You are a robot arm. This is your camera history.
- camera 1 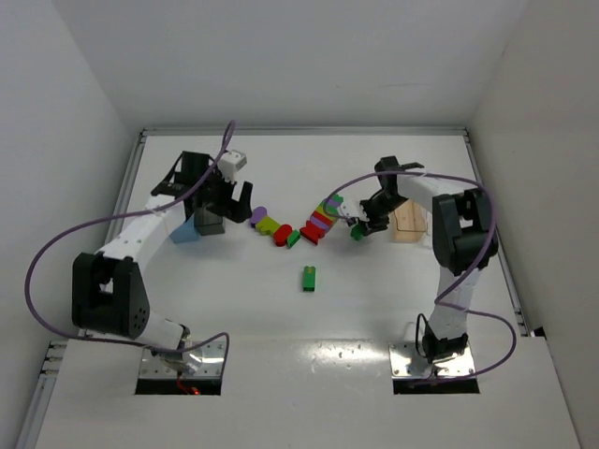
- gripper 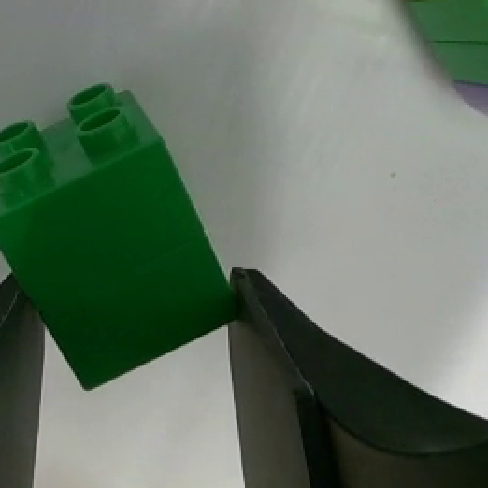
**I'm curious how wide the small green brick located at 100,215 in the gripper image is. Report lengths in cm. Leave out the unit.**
3.1

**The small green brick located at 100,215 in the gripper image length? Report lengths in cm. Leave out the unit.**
4.6

